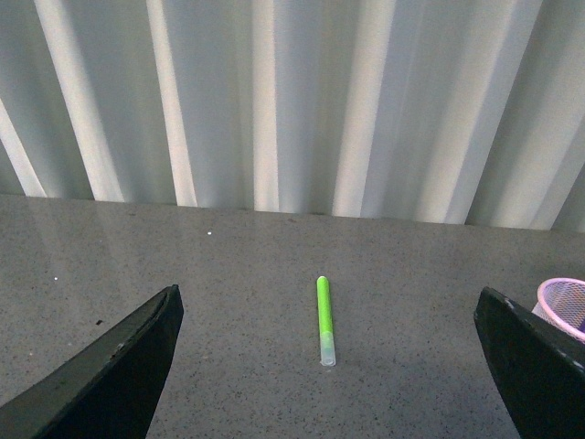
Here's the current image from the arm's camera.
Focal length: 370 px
> Which is further into the scene, the spot at pixel (225,407) or the spot at pixel (132,213)?
Farther: the spot at pixel (132,213)
> Say how far the spot at pixel (248,370) is from the spot at pixel (225,407). Measure in m.
0.046 m
> The spot at pixel (248,370) — depth? Measure in m.
Around 0.387 m.
> If I drew a straight line from the spot at pixel (505,39) to the spot at pixel (275,273), how long would it be? Measure in m.
~0.452 m
> checking depth order, the spot at pixel (141,92) or the spot at pixel (505,39) nearer the camera?
I'd say the spot at pixel (505,39).
> Estimate the camera's range to the spot at pixel (260,63). Measure in m.
I'd estimate 0.541 m.
